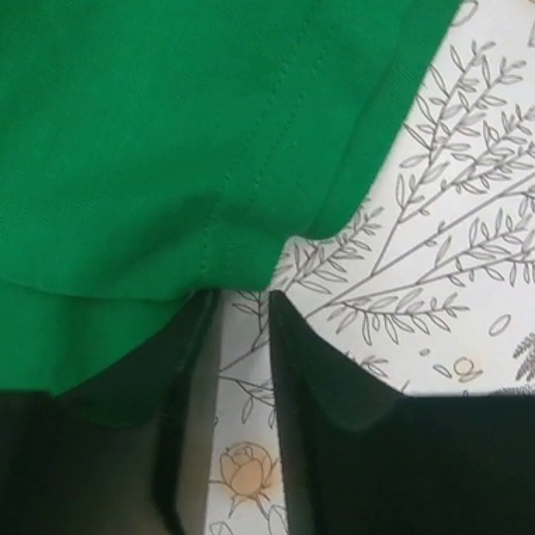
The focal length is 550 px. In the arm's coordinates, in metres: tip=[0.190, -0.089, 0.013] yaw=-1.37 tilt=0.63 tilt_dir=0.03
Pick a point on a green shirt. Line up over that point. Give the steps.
Green shirt: pixel (89, 75)
Going straight down, the gripper lands at: (240, 300)
Gap right in the picture ≈ -0.036 m
Gap up in the picture ≈ 0.058 m
Picture right, in the arm's axes = (cos(yaw), sin(yaw)) = (cos(-1.37), sin(-1.37)) = (0.199, -0.980)
Picture up, in the arm's axes = (-sin(yaw), cos(yaw)) = (0.980, 0.199)
Move = gap right · picture right + gap up · picture up = -0.036 · (0.199, -0.980) + 0.058 · (0.980, 0.199) = (0.050, 0.047) m
Target = tip + move = (0.190, -0.089) + (0.050, 0.047) = (0.240, -0.042) m
Distance to move = √(0.050² + 0.047²) = 0.069 m
Lined up before moving (within 0.02 m)? 0.069 ≥ 0.02, so no
